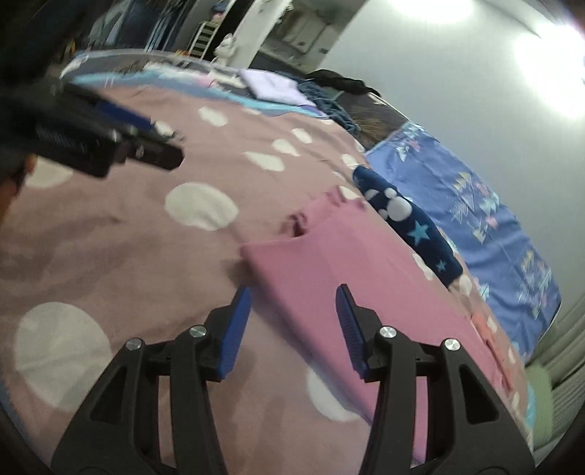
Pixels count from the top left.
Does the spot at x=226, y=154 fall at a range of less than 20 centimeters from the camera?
No
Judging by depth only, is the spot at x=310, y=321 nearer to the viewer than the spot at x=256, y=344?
No
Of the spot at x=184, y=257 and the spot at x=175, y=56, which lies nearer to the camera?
spot at x=184, y=257
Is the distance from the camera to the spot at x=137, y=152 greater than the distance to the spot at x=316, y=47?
No
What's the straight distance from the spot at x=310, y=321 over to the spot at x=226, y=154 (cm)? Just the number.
26.1
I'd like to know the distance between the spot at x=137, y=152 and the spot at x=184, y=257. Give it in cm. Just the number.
8.6
